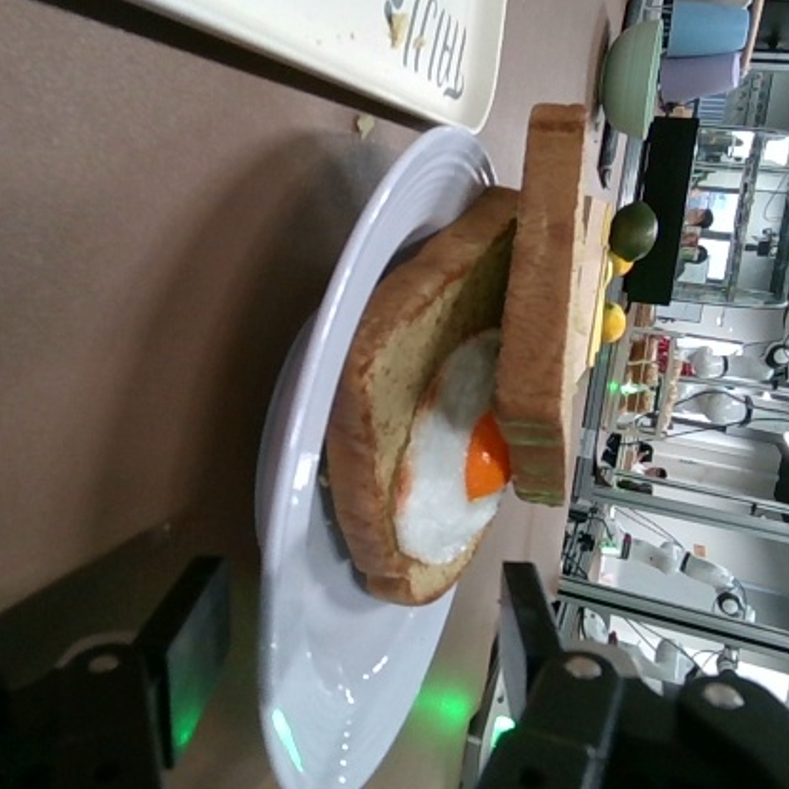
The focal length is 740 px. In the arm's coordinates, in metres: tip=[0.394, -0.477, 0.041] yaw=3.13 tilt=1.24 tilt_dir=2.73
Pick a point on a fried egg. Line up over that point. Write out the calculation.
Fried egg: pixel (453, 466)
Going straight down, the gripper lands at: (296, 600)
Error right in the image ≈ 0.090 m
Error up in the image ≈ -0.022 m, ignoring height (the point only appears above the landing spot because of the viewpoint)
Image right, in the arm's axes = (cos(yaw), sin(yaw)) = (cos(3.13), sin(3.13)) = (-1.000, 0.012)
Image up, in the arm's axes = (-sin(yaw), cos(yaw)) = (-0.012, -1.000)
Move = error right × image right + error up × image up = 0.090 × (-1.000, 0.012) + (-0.022) × (-0.012, -1.000) = (-0.090, 0.023) m
New position = tip + move = (0.394, -0.477) + (-0.090, 0.023) = (0.304, -0.454) m
Distance to move = √((-0.090)² + 0.023²) = 0.093 m
Lined up before moving (within 0.02 m)? 0.093 ≥ 0.02, so no
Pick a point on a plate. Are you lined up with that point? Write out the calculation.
Plate: pixel (295, 506)
Going straight down, the gripper lands at: (296, 600)
Error right in the image ≈ 0.001 m
Error up in the image ≈ 0.027 m
Image right, in the arm's axes = (cos(yaw), sin(yaw)) = (cos(3.13), sin(3.13)) = (-1.000, 0.012)
Image up, in the arm's axes = (-sin(yaw), cos(yaw)) = (-0.012, -1.000)
Move = error right × image right + error up × image up = 0.001 × (-1.000, 0.012) + 0.027 × (-0.012, -1.000) = (-0.001, -0.027) m
New position = tip + move = (0.394, -0.477) + (-0.001, -0.027) = (0.393, -0.504) m
Distance to move = √((-0.001)² + (-0.027)²) = 0.027 m
Lined up (within 0.02 m)? 0.027 ≥ 0.02, so no
